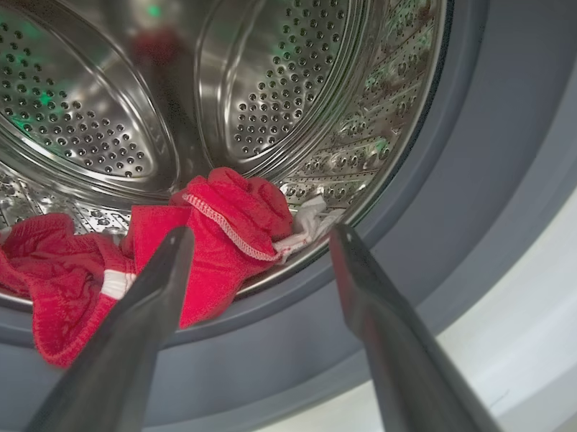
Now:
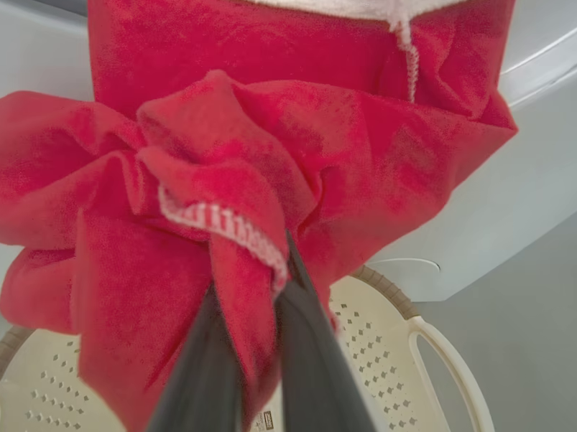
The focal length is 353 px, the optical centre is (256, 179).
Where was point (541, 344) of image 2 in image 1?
out of view
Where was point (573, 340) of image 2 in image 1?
out of view
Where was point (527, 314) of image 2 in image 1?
out of view
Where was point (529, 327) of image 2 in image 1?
out of view
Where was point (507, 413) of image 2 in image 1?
out of view
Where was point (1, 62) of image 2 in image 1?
out of view
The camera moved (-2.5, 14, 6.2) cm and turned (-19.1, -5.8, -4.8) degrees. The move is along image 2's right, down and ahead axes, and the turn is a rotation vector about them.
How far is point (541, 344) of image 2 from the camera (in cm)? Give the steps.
In image 1: out of view, so can't triangulate
Depth by eye ≈ 40.3 cm
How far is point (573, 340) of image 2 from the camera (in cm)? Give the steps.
In image 1: out of view, so can't triangulate
Depth by eye ≈ 41.2 cm
